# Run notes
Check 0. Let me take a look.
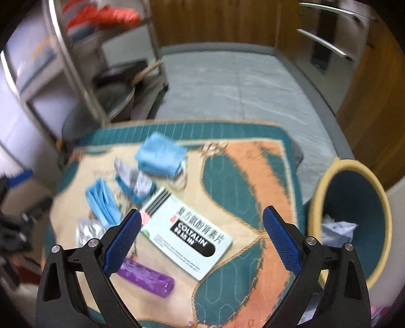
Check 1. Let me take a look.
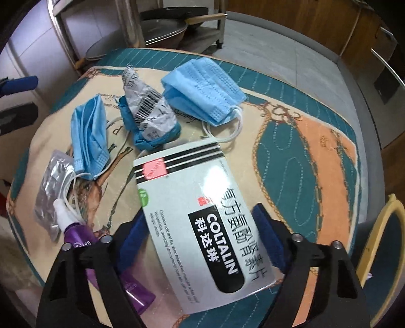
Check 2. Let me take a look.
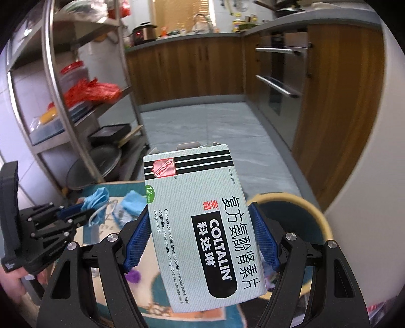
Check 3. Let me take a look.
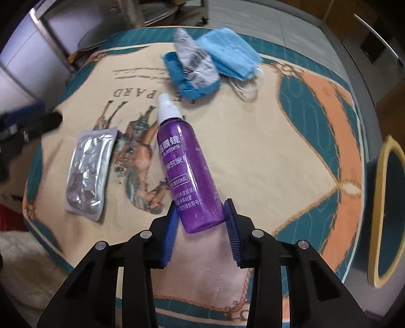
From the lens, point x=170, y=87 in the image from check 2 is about 57.9 inches away.
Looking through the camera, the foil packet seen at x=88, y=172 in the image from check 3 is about 4.9 inches away.
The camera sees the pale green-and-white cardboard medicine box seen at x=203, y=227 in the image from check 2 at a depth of 3.7 inches.
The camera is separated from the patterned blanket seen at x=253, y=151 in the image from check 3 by 5.4 inches.
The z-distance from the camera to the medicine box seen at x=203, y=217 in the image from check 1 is 3.9 inches.
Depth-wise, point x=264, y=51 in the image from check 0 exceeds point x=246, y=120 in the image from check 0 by 31.7 inches.
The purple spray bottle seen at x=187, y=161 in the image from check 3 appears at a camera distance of 4.1 inches.
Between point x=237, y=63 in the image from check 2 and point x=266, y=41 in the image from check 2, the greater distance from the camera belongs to point x=237, y=63 in the image from check 2.
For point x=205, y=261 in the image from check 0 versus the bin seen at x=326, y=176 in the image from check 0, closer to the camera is point x=205, y=261 in the image from check 0.
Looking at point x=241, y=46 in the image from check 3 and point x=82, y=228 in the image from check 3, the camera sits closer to point x=82, y=228 in the image from check 3.
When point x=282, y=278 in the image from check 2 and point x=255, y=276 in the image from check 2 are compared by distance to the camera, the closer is point x=282, y=278 in the image from check 2.
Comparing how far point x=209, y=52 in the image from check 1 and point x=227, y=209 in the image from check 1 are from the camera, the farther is point x=209, y=52 in the image from check 1.
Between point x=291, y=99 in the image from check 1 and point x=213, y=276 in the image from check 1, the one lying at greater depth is point x=291, y=99 in the image from check 1.
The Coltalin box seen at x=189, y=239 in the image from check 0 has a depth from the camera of 7.1 inches.
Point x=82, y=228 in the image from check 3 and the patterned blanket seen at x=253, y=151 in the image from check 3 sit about 7.7 inches from each other.
